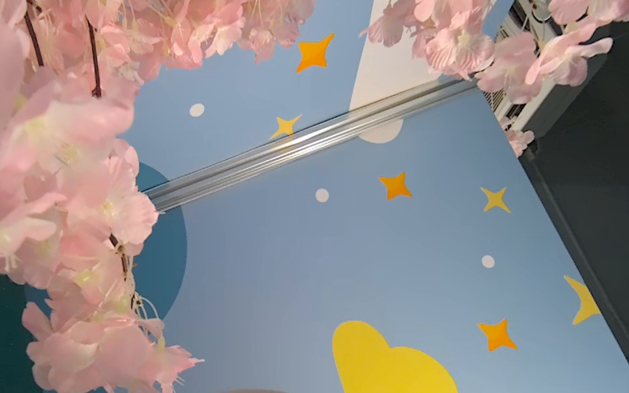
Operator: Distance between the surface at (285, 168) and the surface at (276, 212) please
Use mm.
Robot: 85 mm.
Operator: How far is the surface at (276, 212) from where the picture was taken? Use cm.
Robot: 84.2 cm.
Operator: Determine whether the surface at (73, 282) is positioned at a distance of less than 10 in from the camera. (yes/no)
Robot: Yes.
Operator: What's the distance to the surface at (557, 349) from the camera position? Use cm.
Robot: 78.3 cm.
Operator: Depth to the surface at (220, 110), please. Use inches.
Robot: 30.1 in.
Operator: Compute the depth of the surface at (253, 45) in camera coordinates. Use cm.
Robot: 42.7 cm.
